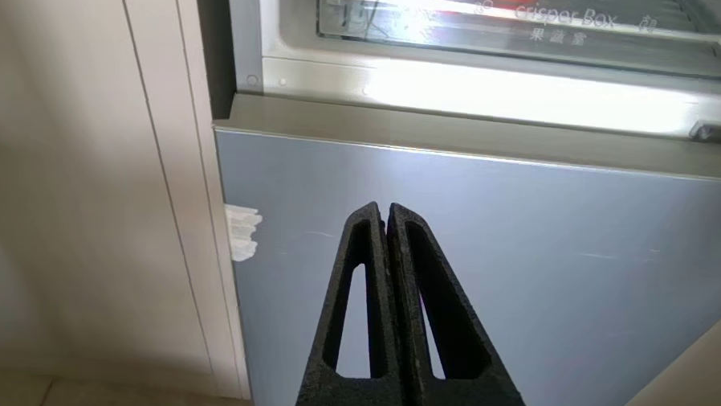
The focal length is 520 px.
Input: From this vantage point, how far off is the fridge drawer at (547, 18)? (Unit: centimetres)
Output: 52.6 centimeters.
Input: So how much further back is the blue fridge door at (547, 268) than point (673, 196), then? (Unit: centimetres)
Output: 8.2 centimeters.
Input: What's the z-distance of point (87, 16) from the camera? (Unit: centimetres)
Output: 50.0 centimeters.
Input: Give me the range from the camera to point (343, 52). (Unit: centimetres)
Output: 50.3 centimeters.
